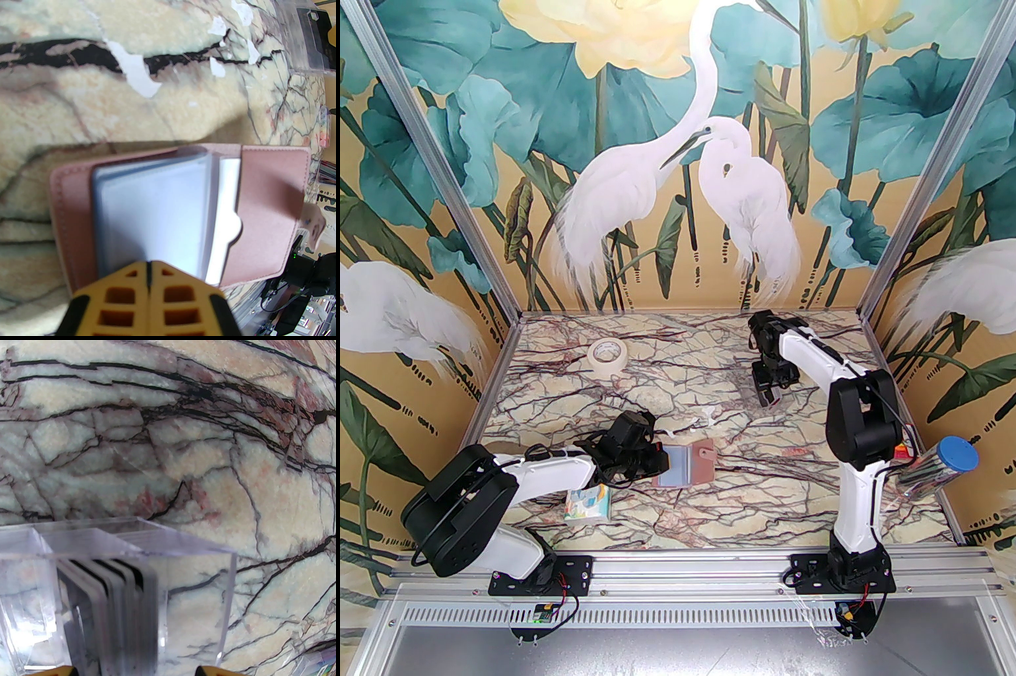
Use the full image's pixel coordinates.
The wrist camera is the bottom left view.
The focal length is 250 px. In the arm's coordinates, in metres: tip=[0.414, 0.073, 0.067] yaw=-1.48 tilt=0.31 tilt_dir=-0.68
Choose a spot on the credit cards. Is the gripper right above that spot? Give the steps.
Credit cards: at (121, 610)
Spot straight below the gripper: (145, 658)
Offset right in the image ≈ -0.008 m
Offset up in the image ≈ 0.024 m
Image right, in the arm's axes = (cos(yaw), sin(yaw)) = (cos(-1.48), sin(-1.48)) = (0.091, -0.996)
Image up, in the arm's axes = (-sin(yaw), cos(yaw)) = (0.996, 0.091)
Move = offset right × image right + offset up × image up = -0.008 × (0.091, -0.996) + 0.024 × (0.996, 0.091) = (0.023, 0.010) m
Goal = tip + move = (0.414, 0.073) + (0.023, 0.010) = (0.437, 0.083) m
Length of the move = √(0.023² + 0.010²) = 0.025 m
Lined up (within 0.02 m)? 0.025 ≥ 0.02, so no
